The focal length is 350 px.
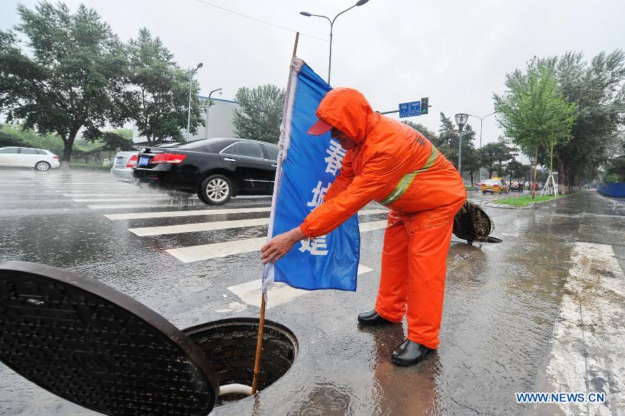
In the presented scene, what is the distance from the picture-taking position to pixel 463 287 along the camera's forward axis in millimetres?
3379

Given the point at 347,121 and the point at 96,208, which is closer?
the point at 347,121

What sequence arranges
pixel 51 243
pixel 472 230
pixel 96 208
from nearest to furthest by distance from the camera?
pixel 51 243
pixel 472 230
pixel 96 208

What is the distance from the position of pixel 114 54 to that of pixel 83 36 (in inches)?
108

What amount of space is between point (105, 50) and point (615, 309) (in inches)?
1682

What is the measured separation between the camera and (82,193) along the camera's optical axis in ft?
31.1

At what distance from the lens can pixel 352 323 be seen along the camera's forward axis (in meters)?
2.51

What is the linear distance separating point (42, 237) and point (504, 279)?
5.48 m

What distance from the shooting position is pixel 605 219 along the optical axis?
10.5 metres

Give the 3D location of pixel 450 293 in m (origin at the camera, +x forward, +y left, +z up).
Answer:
(3.19, -1.26, -0.78)

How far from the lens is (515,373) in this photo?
1910 millimetres

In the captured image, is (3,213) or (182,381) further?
(3,213)

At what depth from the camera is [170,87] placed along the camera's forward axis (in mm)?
36750

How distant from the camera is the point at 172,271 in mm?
3463

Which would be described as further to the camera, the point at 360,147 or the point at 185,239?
the point at 185,239

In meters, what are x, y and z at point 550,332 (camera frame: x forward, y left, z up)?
(2.43, -1.66, -0.87)

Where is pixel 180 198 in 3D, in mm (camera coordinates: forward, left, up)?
(9281, 3500, 259)

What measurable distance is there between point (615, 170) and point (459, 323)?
6115cm

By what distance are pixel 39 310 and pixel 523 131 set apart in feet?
69.2

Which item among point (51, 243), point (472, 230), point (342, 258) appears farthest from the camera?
point (472, 230)

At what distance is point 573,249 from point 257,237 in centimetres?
482

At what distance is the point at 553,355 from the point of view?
2109mm

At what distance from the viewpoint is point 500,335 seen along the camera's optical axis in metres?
2.38
